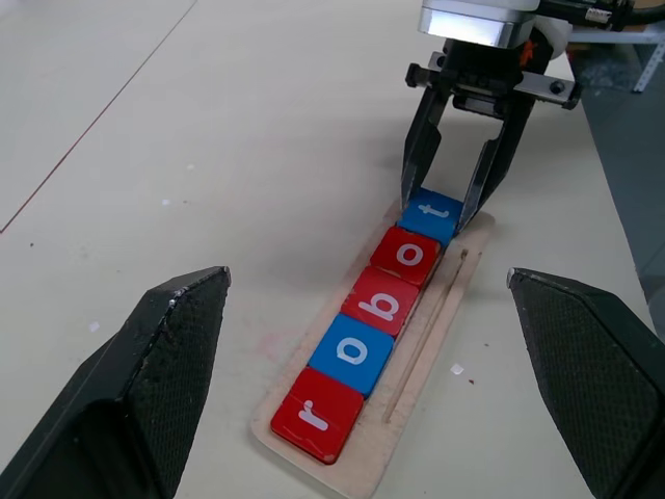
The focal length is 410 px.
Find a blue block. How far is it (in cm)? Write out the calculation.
Location: (351, 353)
Edge pixels: (325, 337), (382, 369)
Span in the image = sqrt((382 - 325)^2 + (369 - 337)^2) = 65 px
Actual span: about 3.0 cm
Distance = focal length * actual span / span in the image = 410 * 3.0 / 65 = 18.9 cm
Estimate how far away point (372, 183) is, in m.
0.255
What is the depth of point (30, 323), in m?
0.200
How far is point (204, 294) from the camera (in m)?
0.085
